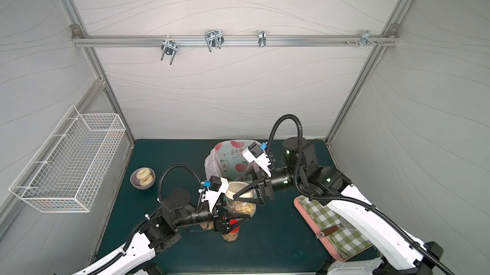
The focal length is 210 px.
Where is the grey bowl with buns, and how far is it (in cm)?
(142, 178), 98.3 cm
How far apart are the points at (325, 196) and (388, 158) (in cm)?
57.4
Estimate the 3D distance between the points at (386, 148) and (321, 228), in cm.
42.2
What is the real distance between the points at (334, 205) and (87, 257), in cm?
95.3
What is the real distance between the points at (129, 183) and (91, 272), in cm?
58.2
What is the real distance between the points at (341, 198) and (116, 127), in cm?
73.8
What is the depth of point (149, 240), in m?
0.504
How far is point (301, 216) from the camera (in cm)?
93.1
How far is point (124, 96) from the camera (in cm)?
103.4
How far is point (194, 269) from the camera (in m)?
0.802
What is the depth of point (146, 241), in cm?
50.1
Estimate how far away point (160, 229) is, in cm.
52.7
